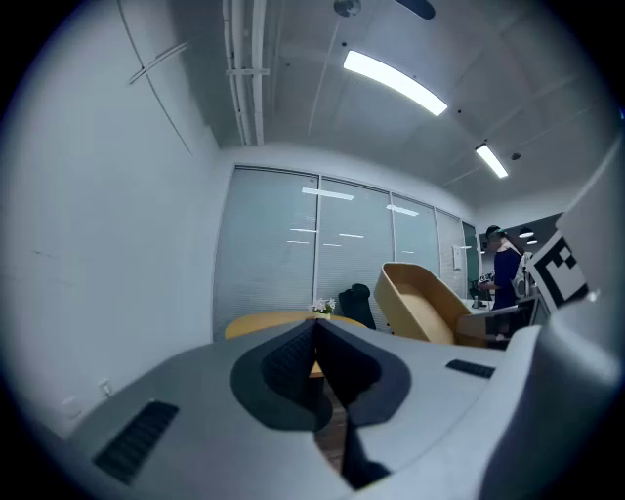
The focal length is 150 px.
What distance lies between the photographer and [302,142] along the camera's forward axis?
1689 millimetres

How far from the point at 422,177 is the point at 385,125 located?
117.5 cm

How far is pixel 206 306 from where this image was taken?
122.5 cm

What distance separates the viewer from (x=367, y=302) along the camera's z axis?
1.56 meters

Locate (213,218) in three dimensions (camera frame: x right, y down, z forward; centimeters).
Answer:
(-104.1, -34.1, 134.5)

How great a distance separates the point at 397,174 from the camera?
2016 mm

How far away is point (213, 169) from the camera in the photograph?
4.527 ft

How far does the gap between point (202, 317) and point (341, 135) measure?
2.91 metres

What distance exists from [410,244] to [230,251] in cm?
229.9

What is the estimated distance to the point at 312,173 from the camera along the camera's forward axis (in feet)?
5.42

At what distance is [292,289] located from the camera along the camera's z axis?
148.2cm

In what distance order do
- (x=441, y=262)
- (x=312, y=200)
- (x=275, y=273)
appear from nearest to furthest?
(x=275, y=273) → (x=312, y=200) → (x=441, y=262)

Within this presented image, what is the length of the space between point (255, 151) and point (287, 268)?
1455 mm

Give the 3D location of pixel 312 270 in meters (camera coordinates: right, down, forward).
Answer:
(-0.016, 0.214, 1.550)

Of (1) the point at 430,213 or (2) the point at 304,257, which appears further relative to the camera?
(1) the point at 430,213

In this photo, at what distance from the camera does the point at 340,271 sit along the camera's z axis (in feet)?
5.30

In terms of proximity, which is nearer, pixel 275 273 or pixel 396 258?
pixel 275 273
